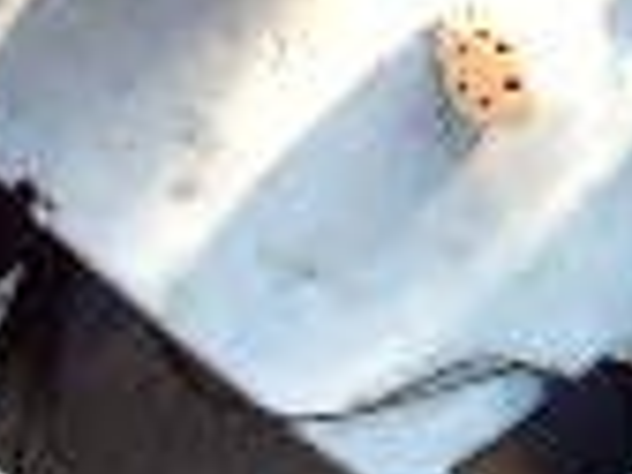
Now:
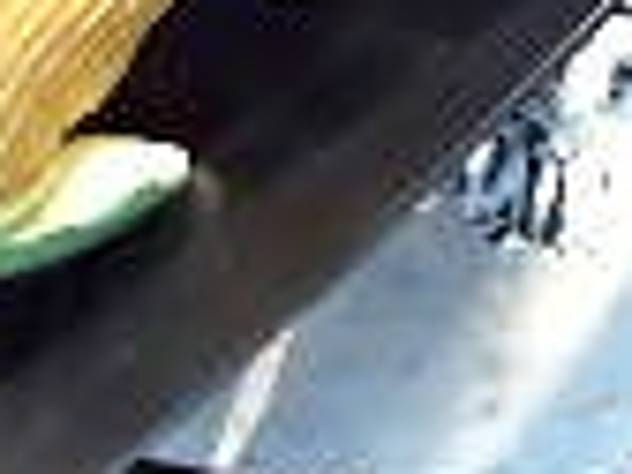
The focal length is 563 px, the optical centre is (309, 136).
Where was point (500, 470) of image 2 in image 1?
[181, 288]
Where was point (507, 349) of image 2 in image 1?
[209, 124]
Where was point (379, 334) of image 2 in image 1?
[103, 30]
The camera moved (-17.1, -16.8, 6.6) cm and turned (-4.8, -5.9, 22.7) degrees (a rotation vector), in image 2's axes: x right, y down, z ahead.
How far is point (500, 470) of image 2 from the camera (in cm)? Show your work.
In image 1: (181, 288)
Lens distortion: too large to triangulate
Depth by eye ≈ 41.8 cm
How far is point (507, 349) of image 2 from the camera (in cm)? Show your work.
In image 1: (209, 124)
Lens distortion: too large to triangulate
Depth by eye ≈ 35.6 cm
